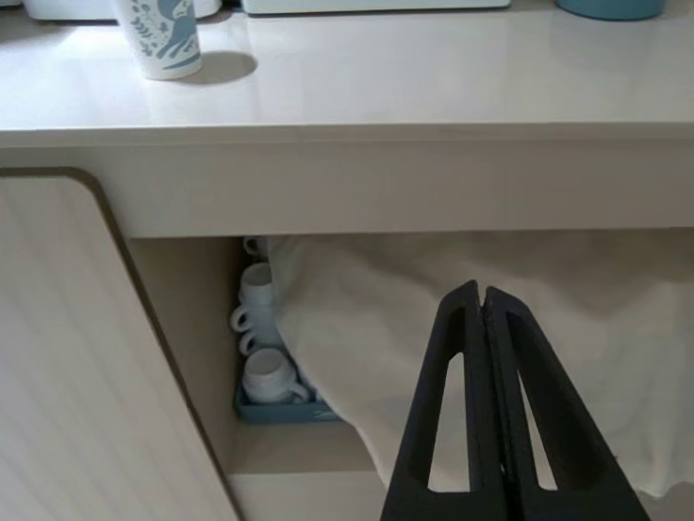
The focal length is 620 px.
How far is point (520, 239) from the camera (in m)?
0.805
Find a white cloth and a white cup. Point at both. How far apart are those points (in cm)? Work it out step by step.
White cloth: at (665, 307), depth: about 76.8 cm
White cup: at (271, 378), depth: about 83.3 cm
Difference in the image plane: about 51.7 cm
Depth difference = 83.3 - 76.8 = 6.5 cm
Distance = sqrt(difference in the image plane^2 + depth difference^2) = sqrt(51.7^2 + 6.5^2) = 52.1 cm
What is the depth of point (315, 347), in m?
0.791
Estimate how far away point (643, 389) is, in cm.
80.4
